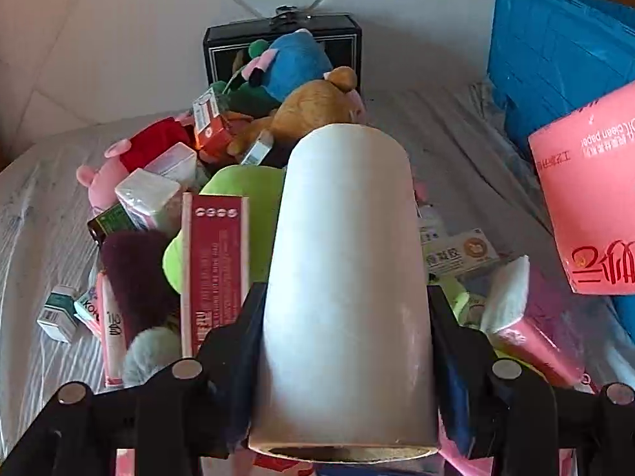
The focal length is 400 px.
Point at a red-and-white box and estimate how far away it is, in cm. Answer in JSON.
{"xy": [216, 281], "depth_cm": 25.5}
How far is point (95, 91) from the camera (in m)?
0.787
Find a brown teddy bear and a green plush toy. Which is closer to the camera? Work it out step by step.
Brown teddy bear: at (317, 104), depth ≈ 50.7 cm
Green plush toy: at (255, 182), depth ≈ 34.5 cm
Comparison: 34.5 < 50.7
Answer: green plush toy
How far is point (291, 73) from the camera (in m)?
0.563
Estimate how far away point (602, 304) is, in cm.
42.7
